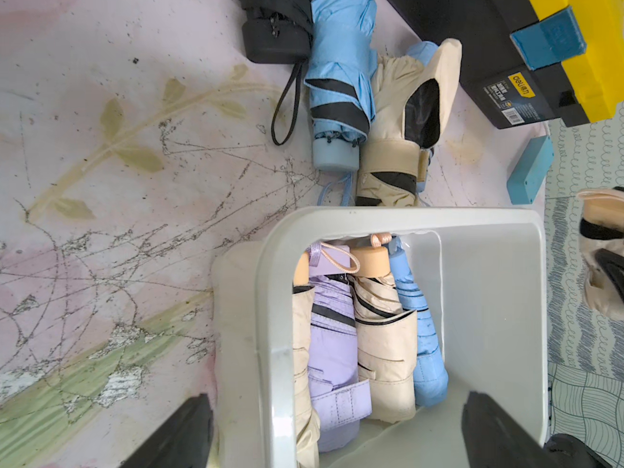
Does the yellow-lidded black toolbox at [542, 17] lie left or right of the jaws?
right
For this frame, decide whether the end effector is aligned with the blue umbrella at [342, 60] to within 1 inch. (Y/N)
N
How much up or down, in tool terms, separates the jaws' aim from the yellow-lidded black toolbox at [542, 17]? Round it. Don't use digits.
five inches up
